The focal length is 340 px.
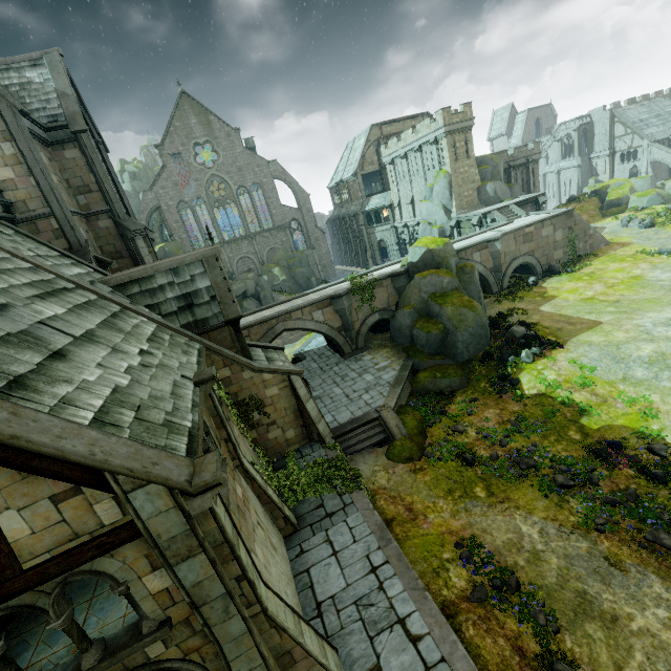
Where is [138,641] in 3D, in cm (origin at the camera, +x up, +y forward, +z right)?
(-525, 576, -338)

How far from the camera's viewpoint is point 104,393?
672cm

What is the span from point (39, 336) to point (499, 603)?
1363cm

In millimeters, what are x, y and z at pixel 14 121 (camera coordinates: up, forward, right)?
(9152, 14320, -13716)

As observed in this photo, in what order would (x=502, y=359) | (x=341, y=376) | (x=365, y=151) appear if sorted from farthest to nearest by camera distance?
(x=365, y=151) → (x=341, y=376) → (x=502, y=359)

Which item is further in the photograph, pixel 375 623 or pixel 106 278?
pixel 106 278

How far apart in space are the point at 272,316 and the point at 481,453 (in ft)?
49.4

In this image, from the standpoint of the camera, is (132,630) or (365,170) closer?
(132,630)

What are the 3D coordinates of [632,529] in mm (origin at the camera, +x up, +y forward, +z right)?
(-6037, 10414, 9226)

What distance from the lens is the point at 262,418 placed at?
623 inches

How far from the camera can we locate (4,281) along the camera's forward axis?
29.6 feet

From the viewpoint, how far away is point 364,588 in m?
9.83

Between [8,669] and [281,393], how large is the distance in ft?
36.7

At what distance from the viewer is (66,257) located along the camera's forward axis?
49.1ft

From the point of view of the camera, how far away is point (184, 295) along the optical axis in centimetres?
1484

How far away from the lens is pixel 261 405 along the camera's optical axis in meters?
15.5

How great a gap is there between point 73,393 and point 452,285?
21193 mm

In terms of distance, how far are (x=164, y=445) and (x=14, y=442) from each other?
2227 millimetres

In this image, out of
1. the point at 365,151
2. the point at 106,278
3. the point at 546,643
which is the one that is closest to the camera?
the point at 546,643

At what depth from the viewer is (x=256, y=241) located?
53.0 m

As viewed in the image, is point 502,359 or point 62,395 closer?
point 62,395

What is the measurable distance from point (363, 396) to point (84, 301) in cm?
1404

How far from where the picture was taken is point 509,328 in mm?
21750
